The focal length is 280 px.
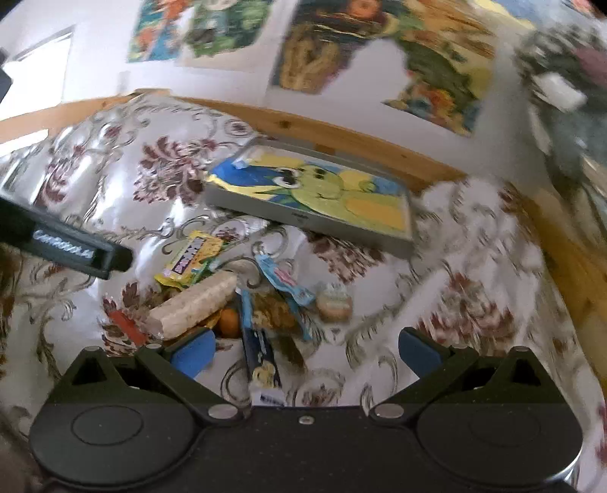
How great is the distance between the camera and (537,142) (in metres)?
0.427

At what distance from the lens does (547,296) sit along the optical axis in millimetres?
326

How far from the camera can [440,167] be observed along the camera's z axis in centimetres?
58.4

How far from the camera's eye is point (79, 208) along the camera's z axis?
34.2 centimetres

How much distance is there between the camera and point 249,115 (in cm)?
61.9

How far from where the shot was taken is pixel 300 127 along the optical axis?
2.019ft

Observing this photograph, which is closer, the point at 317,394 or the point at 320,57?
the point at 317,394

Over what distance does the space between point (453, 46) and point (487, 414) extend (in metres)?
0.783

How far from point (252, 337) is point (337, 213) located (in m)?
0.289

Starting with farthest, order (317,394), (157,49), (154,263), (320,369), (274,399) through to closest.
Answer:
1. (157,49)
2. (154,263)
3. (320,369)
4. (317,394)
5. (274,399)

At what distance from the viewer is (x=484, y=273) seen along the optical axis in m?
0.346

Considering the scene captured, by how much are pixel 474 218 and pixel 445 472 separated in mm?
472

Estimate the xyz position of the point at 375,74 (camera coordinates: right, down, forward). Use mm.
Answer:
(168, -458, 571)

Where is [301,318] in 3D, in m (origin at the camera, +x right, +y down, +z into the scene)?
(-0.006, 0.072, 0.351)

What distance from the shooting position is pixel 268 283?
39.0 cm

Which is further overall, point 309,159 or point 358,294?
point 309,159

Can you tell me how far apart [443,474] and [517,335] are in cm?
31.9

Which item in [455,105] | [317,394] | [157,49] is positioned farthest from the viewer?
[157,49]

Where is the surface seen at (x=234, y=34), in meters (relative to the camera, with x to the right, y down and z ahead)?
(-0.197, -0.618, 0.570)

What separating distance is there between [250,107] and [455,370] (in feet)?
2.306

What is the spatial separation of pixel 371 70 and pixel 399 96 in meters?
0.093

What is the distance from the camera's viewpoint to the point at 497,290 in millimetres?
325

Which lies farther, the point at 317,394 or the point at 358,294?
the point at 358,294
